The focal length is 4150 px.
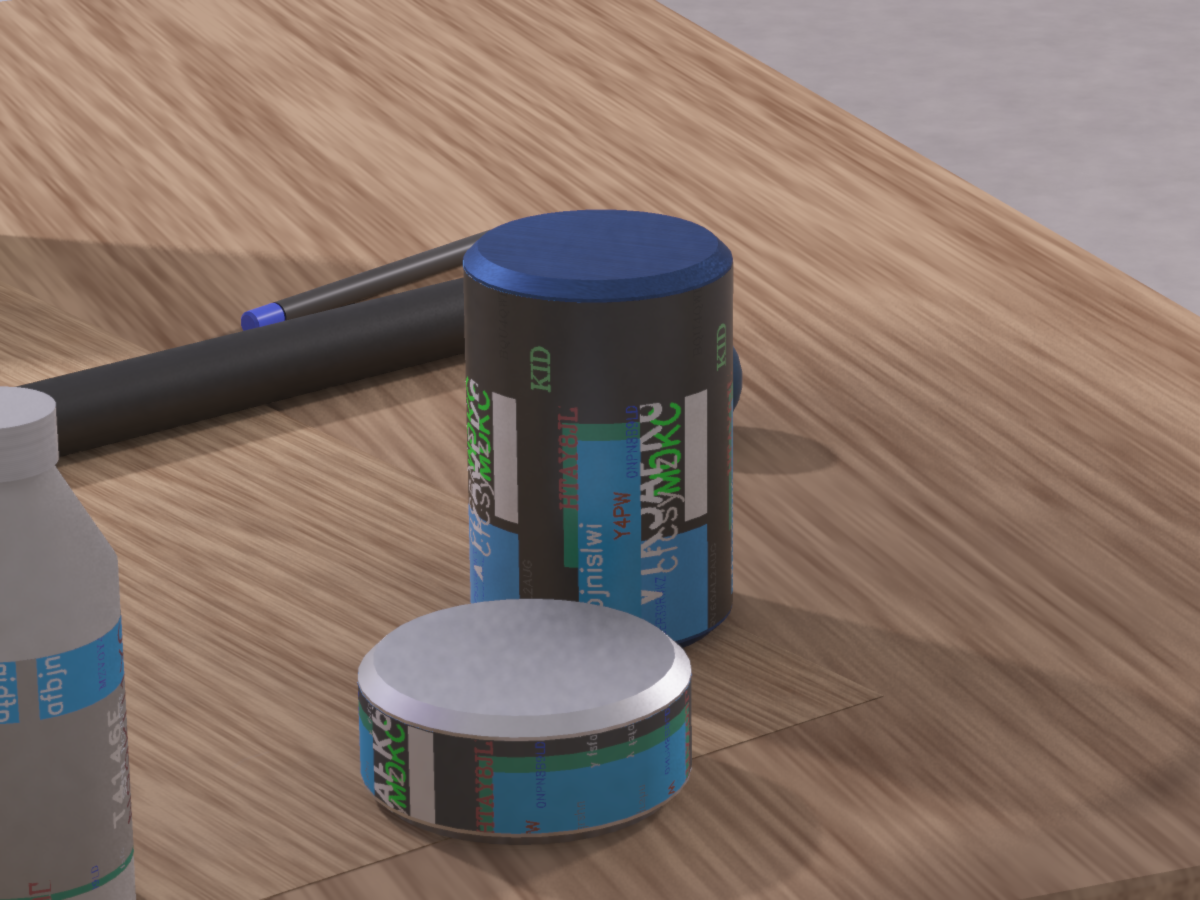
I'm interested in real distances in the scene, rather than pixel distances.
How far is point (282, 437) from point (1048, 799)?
1.153 ft

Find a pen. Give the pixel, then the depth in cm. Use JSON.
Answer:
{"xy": [362, 284], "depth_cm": 144.6}

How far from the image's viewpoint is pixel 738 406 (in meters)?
1.34

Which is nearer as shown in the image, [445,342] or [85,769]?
[85,769]

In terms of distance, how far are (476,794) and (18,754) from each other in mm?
125

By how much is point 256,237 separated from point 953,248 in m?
0.26

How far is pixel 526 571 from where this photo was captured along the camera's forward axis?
113.5 centimetres

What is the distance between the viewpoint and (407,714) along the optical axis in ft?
3.38

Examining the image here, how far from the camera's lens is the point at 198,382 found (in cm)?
131.4

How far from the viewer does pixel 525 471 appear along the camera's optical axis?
1.12 metres

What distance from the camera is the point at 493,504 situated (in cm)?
113.7

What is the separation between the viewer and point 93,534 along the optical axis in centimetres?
96.4

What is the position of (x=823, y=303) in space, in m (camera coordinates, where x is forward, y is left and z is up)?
(1.443, -0.078, 0.051)

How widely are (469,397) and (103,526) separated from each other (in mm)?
158

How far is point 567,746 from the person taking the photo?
1.02m

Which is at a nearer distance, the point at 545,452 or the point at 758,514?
the point at 545,452

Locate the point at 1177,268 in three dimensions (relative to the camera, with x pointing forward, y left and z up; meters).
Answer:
(3.941, -0.549, 0.172)

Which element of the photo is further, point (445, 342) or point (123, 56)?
point (123, 56)
